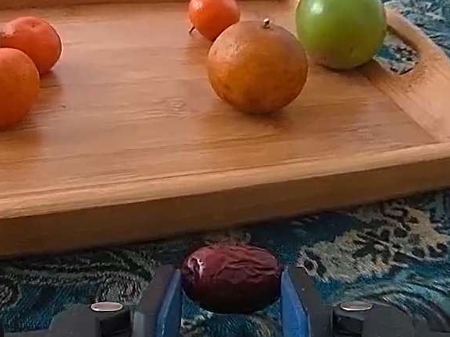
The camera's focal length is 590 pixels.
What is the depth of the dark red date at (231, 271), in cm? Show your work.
True size: about 1.9 cm
Endpoints: (231, 241), (231, 313)
Apparent size = 313 - 241 = 72 px
Distance = focal length * true size / apparent size = 590 * 1.9 / 72 = 15.6 cm
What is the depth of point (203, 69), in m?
0.346
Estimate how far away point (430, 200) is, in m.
0.278
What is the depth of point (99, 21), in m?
0.387
